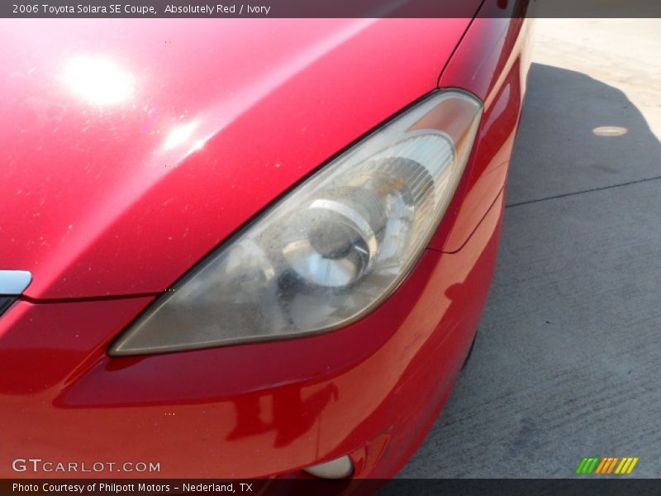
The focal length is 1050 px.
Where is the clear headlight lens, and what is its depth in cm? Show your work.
Pixel: (325, 239)
Opposite edges: (110, 351), (480, 113)
Size in the image = √((480 − 110)² + (351 − 113)²) = 440 px
True size ≈ 56.0 cm
Depth = focal length × true size ÷ size in the image = 1050 × 56.0 ÷ 440 = 133.6 cm
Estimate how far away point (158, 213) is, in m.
1.29
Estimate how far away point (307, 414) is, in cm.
128.6
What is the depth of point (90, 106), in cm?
141.3
